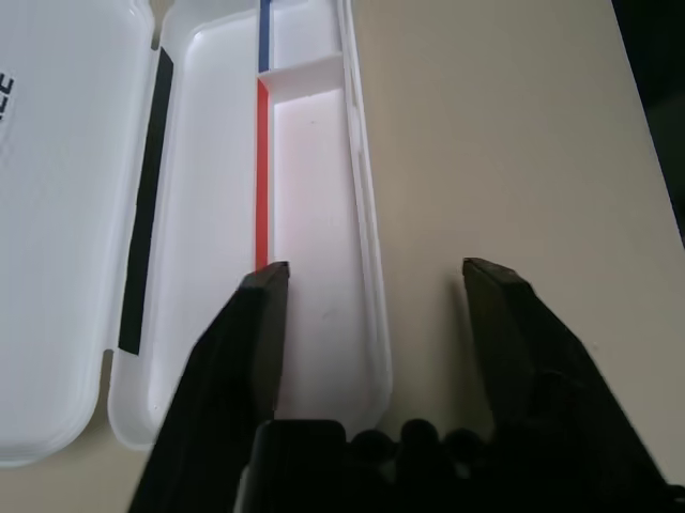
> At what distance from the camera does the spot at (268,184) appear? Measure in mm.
Its depth is about 162 millimeters.
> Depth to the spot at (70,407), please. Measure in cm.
Its depth is about 13.1 centimeters.
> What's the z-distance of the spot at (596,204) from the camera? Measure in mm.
It's 140 millimeters away.
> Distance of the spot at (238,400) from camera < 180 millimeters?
Yep
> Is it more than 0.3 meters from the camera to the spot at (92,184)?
Nope
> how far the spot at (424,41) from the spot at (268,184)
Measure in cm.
Roughly 9.4 centimeters in a straight line.
